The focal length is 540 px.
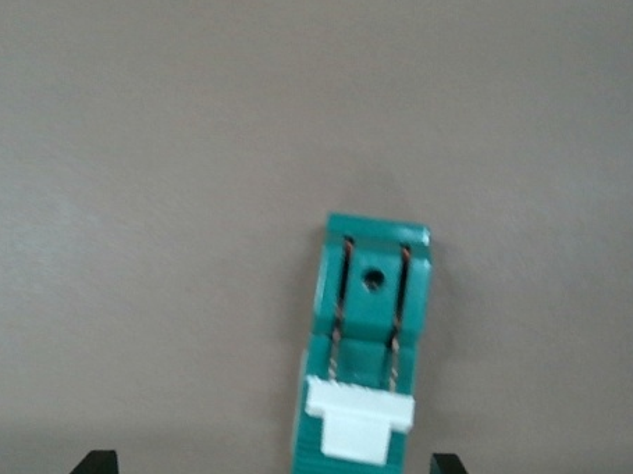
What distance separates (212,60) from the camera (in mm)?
271

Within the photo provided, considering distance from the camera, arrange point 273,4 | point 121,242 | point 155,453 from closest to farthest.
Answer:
point 155,453, point 121,242, point 273,4

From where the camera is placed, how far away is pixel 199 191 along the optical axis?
0.258 meters

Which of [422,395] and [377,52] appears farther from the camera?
[377,52]

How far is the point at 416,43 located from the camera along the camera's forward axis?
10.65 inches

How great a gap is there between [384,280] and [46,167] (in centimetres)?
17.6

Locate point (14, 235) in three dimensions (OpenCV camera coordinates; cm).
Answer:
(-14.5, -0.1, 25.6)

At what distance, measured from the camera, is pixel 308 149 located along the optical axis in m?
0.261

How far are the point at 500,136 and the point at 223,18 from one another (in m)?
0.147

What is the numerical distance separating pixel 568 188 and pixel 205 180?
0.559 feet

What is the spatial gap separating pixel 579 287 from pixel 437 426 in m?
0.091

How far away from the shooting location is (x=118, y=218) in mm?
256

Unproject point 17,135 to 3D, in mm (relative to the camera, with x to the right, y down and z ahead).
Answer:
(-147, -50, 266)

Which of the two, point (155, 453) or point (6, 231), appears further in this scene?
point (6, 231)

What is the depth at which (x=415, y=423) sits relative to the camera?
0.234m

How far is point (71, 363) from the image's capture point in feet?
0.797

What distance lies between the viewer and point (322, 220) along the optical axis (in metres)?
0.254
